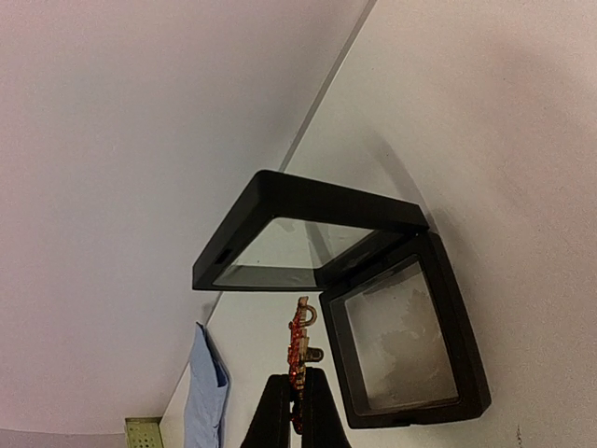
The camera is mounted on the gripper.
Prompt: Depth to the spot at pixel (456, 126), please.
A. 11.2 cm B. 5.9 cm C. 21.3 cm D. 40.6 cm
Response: A. 11.2 cm

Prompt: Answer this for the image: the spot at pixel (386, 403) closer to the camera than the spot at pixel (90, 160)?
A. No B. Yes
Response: B. Yes

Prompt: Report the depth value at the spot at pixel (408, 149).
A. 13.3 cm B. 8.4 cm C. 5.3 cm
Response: A. 13.3 cm

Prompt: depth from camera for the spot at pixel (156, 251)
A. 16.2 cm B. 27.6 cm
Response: B. 27.6 cm

